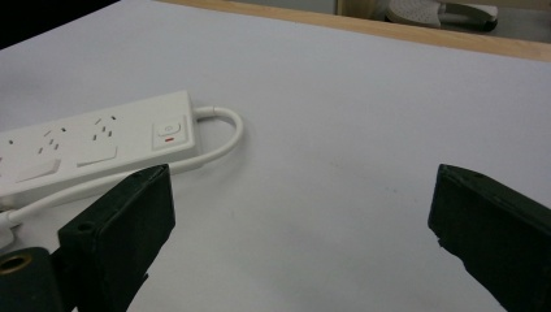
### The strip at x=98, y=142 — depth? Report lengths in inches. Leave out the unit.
9.2

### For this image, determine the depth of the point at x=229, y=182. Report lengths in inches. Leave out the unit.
8.8

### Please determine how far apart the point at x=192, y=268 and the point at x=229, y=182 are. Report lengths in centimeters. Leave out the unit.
7.0

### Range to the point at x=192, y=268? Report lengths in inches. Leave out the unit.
7.0

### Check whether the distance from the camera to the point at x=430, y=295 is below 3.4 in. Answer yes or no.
No

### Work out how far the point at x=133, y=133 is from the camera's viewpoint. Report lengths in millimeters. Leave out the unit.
237

